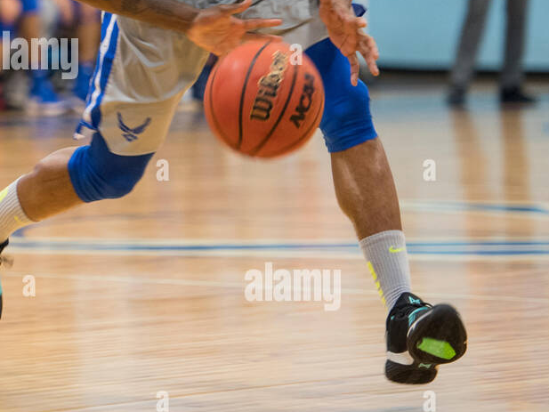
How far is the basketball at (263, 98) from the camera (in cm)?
395.1
